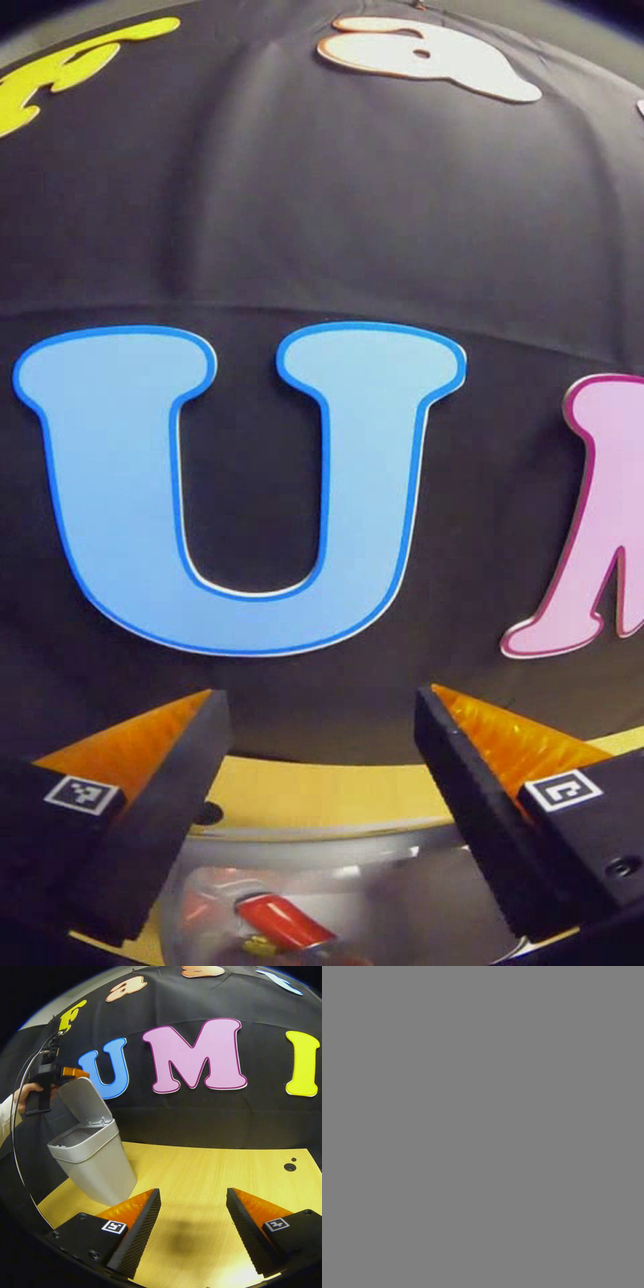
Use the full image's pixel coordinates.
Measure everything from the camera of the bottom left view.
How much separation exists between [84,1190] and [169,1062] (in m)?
0.634

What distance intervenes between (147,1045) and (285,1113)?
0.636 meters

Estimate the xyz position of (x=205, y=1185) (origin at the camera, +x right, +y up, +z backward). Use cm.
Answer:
(15.7, -24.5, -46.4)

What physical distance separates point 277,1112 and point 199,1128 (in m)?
0.350

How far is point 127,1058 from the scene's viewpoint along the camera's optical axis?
21.49 inches

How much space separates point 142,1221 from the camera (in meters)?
0.085

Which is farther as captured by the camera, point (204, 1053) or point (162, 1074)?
point (162, 1074)

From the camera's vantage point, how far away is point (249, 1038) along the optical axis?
32.4 centimetres

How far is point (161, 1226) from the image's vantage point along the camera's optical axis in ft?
1.119

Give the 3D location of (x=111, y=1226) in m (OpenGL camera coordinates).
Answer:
(-0.037, -0.072, -0.067)

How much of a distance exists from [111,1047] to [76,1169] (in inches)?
22.65

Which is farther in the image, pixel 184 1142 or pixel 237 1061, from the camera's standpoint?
pixel 184 1142

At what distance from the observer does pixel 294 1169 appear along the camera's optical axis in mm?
374

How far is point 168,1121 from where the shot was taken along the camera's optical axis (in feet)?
2.152

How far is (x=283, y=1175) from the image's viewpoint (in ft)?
1.236

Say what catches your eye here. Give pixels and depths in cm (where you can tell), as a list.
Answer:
- garbage bin (95, 1167): 37.0 cm
- black cloth wall (256, 1113): 46.7 cm
- thin cable (13, 1145)
- desktop (212, 1176): 50.1 cm

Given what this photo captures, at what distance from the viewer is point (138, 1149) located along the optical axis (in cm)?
78.5

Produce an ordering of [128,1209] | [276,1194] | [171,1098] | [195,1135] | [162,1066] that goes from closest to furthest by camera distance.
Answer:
1. [128,1209]
2. [276,1194]
3. [162,1066]
4. [171,1098]
5. [195,1135]
